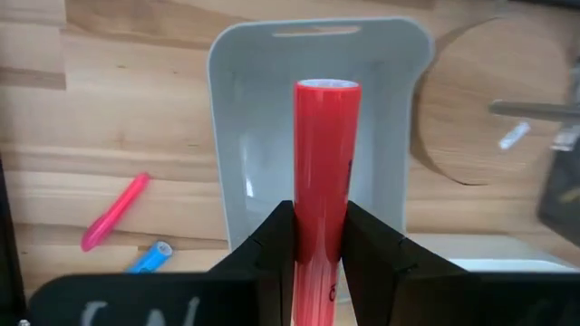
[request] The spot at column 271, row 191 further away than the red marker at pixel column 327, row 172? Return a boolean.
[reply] true
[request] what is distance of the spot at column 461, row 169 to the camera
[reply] approx. 25.7 cm
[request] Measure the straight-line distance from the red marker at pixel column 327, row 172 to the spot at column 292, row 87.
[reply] approx. 18.4 cm
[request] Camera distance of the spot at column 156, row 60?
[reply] approx. 23.4 cm
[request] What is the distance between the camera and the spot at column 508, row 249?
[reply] approx. 28.9 cm
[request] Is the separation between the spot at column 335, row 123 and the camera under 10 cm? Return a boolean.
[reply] true
